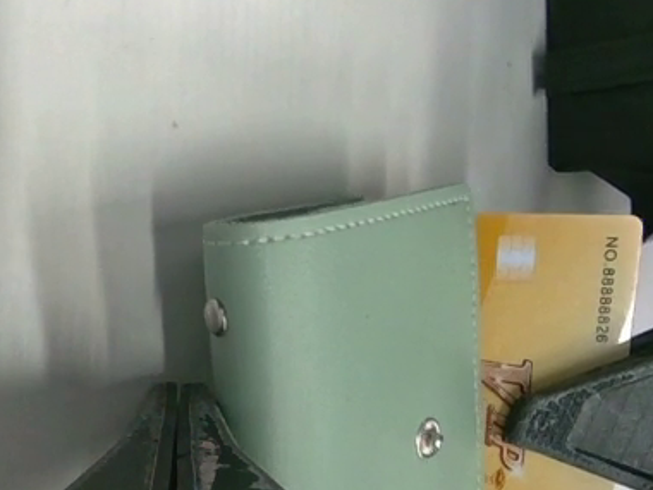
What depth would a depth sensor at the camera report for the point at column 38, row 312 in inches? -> That's 5.0 inches.
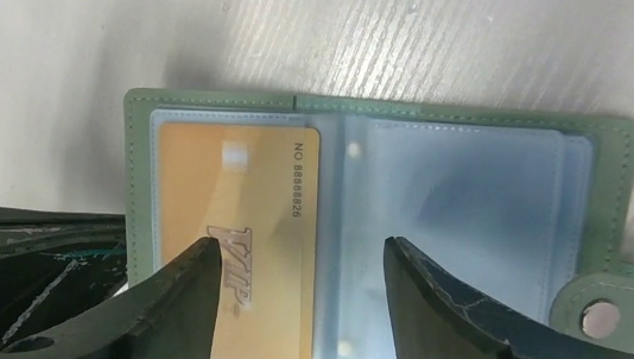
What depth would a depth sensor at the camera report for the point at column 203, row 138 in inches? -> That's 6.9 inches.
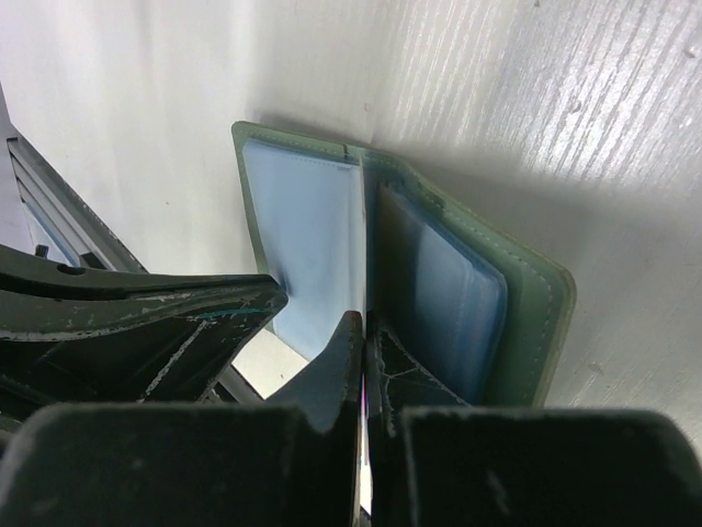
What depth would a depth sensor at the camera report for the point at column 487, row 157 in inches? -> That's 5.0 inches.
